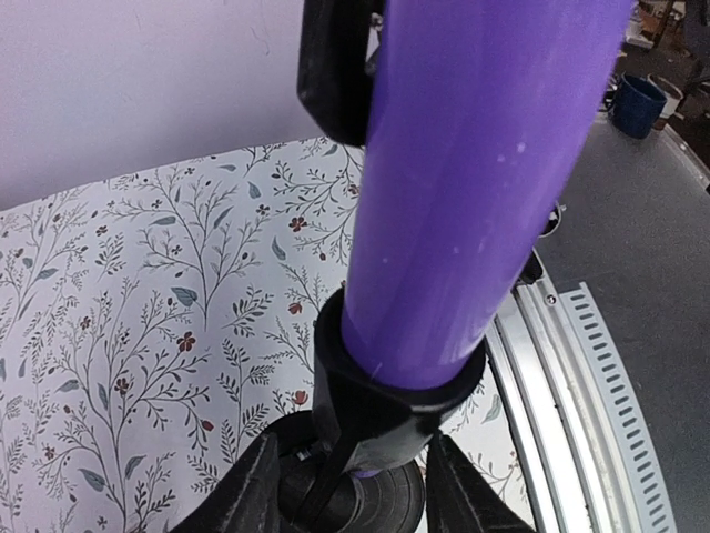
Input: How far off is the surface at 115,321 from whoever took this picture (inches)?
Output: 12.6 in
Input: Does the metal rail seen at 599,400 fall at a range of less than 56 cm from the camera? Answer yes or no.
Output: Yes
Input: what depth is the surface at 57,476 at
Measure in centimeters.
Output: 22.8 cm
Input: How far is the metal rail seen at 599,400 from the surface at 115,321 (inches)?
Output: 18.0 in
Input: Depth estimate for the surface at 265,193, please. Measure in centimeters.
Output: 41.4 cm
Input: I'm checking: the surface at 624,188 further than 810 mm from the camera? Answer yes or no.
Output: No
